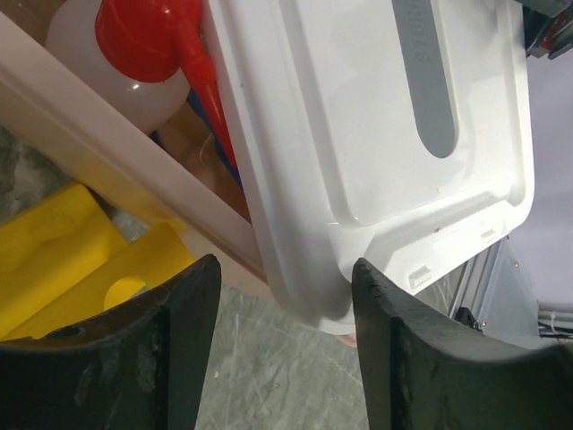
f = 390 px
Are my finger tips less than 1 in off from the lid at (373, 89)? no
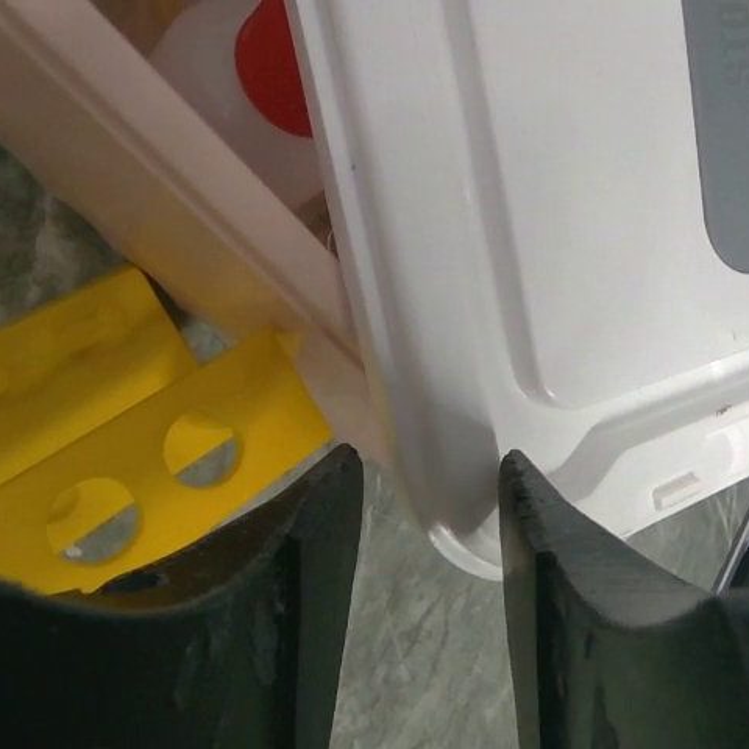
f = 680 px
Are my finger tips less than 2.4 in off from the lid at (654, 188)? no
